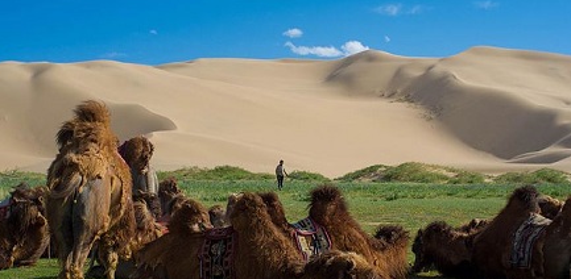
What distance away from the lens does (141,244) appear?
9.87 metres

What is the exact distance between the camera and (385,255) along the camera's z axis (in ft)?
32.9

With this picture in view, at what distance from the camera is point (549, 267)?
10.1 meters

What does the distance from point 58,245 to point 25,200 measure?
15.8 ft

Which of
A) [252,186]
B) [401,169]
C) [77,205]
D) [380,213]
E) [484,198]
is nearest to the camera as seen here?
[77,205]

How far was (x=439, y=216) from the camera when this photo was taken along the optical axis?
75.1 ft

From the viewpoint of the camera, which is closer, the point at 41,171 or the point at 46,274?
the point at 46,274

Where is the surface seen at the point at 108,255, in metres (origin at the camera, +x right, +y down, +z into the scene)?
(-2.00, 1.32, 8.87)

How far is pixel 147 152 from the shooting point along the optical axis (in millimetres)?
11568

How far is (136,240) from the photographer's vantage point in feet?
31.7

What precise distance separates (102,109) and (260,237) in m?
2.26

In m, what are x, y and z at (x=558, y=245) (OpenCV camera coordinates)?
(3.40, 1.33, 9.97)

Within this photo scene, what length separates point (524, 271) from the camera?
34.0ft

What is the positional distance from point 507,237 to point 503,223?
276mm

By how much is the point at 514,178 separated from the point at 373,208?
38.0 m

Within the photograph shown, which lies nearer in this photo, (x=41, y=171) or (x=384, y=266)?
(x=384, y=266)

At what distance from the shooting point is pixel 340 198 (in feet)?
31.3

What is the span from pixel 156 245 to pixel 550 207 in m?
5.86

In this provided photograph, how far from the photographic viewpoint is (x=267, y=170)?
70.6m

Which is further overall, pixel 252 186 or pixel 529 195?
pixel 252 186

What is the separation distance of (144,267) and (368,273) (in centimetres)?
284

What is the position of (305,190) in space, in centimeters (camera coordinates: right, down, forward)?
(97, 251, 3917)

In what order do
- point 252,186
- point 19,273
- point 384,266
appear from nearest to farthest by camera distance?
point 384,266, point 19,273, point 252,186
